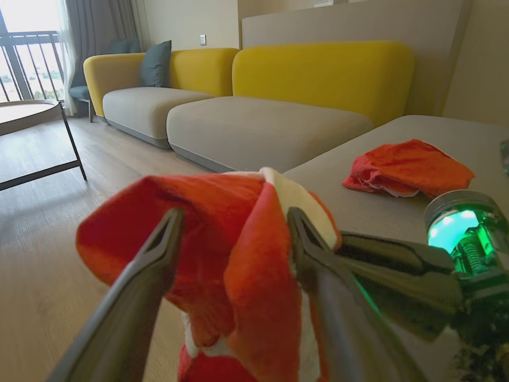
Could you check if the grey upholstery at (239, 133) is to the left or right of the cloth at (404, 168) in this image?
left
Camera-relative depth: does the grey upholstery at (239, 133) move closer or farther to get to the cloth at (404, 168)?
closer
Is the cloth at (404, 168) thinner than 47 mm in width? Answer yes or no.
no
